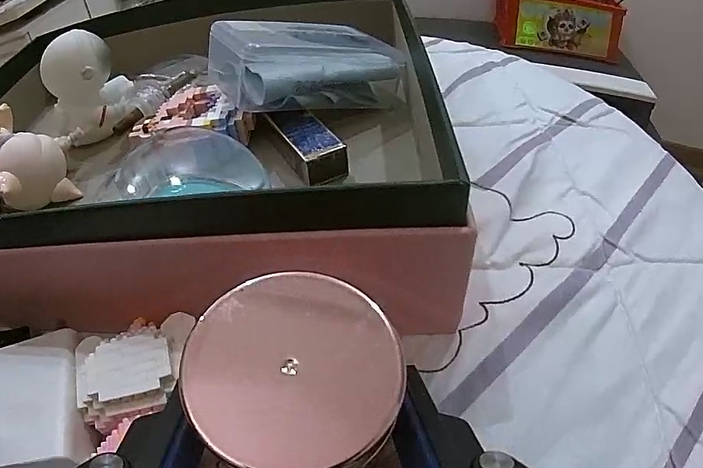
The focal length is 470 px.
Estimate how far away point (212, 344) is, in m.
0.10
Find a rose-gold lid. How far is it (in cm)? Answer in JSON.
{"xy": [291, 365], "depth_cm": 9.1}
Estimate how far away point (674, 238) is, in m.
0.15
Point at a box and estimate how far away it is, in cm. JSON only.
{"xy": [571, 25], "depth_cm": 88.1}
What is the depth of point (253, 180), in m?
0.17
